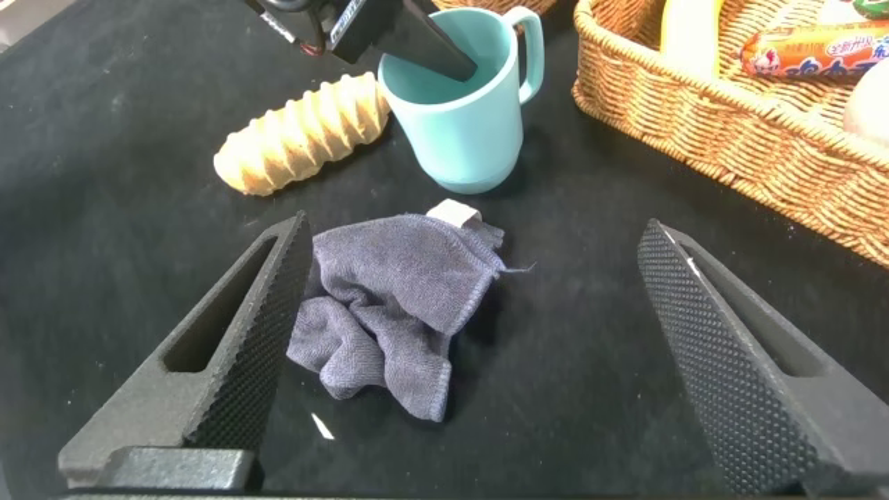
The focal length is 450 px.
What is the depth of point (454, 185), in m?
0.305
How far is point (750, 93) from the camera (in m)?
0.222
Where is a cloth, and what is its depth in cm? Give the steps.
Position in the image: (389, 313)
Edges: (338, 397), (448, 203)
Span in pixels = sqrt((448 - 338)**2 + (397 - 203)**2) = 223 px
Physical span ~ 13.2 cm
Distance = focal length * physical span / span in pixels = 450 * 13.2 / 223 = 26.6 cm
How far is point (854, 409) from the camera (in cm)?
6.8
